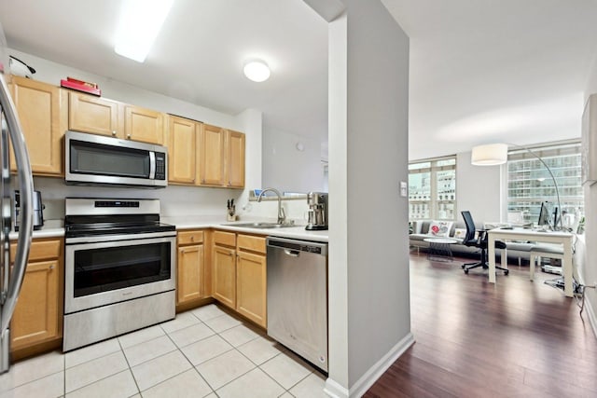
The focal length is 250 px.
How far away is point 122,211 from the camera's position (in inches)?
99.0

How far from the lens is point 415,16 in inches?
70.0

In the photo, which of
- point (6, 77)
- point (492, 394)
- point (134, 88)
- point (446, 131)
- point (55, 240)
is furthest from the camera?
point (446, 131)

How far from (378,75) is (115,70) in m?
2.52

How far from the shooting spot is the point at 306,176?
195 inches

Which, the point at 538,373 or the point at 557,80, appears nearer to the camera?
the point at 538,373

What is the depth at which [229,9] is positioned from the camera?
1743 mm

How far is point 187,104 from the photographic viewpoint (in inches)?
127

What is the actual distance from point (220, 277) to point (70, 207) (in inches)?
57.9

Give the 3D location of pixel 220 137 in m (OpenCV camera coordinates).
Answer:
(-0.99, -0.78, 3.18)

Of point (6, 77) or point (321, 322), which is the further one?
point (321, 322)

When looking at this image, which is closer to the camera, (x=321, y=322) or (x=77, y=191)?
(x=321, y=322)

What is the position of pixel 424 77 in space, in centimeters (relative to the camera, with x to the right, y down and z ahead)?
(134, -128, 266)

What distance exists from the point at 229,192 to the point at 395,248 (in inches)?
96.8

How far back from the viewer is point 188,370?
1596mm

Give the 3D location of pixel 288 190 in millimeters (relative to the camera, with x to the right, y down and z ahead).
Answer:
(-178, -153, 4570)

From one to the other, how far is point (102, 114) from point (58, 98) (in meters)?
0.30

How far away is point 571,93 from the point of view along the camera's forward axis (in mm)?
2955

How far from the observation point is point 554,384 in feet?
4.81

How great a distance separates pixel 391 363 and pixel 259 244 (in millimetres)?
1213

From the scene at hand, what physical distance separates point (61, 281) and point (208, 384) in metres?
1.34

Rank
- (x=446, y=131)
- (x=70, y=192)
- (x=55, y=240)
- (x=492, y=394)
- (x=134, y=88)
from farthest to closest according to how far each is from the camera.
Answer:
(x=446, y=131), (x=134, y=88), (x=70, y=192), (x=55, y=240), (x=492, y=394)

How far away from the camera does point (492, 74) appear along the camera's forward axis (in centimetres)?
257
